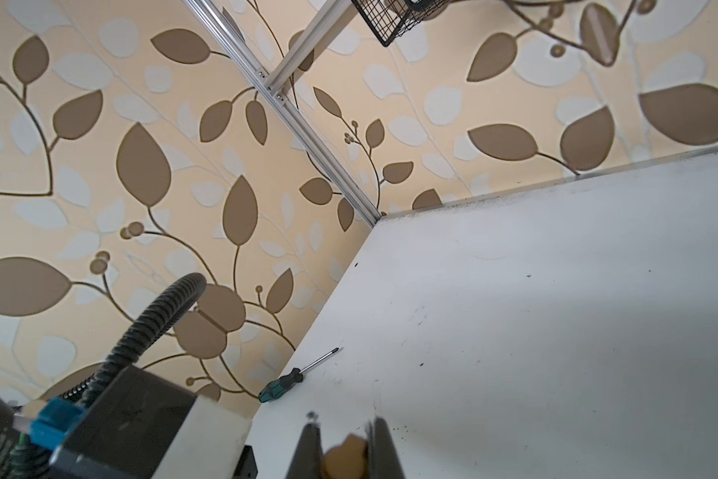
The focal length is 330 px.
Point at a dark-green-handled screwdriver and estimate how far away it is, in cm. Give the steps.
Pixel: (282, 383)
Opposite edges: (259, 400), (338, 347)
Span in the image = sqrt((338 - 259)^2 + (400 - 347)^2) = 95 px
Real span: about 19.7 cm
Distance from the camera = focal length * real span / span in the image = 330 * 19.7 / 95 = 68.4 cm
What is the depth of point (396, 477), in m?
0.071
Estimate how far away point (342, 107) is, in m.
0.734
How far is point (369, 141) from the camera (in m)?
0.764
